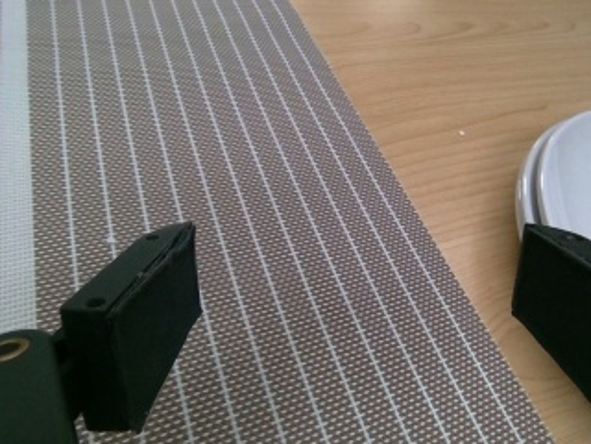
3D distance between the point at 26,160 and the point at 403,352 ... 0.163 m.
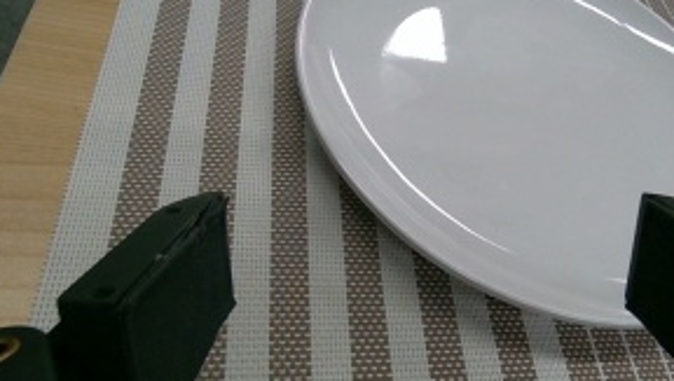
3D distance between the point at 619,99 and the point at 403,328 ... 0.164 m.
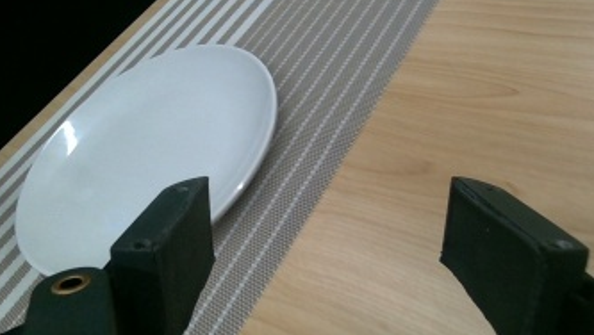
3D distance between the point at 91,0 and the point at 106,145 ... 0.227 m.
